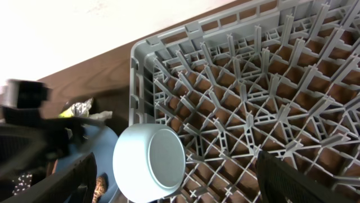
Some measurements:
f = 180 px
distance from fingertips to the rack at x=254, y=84 (mm):
321
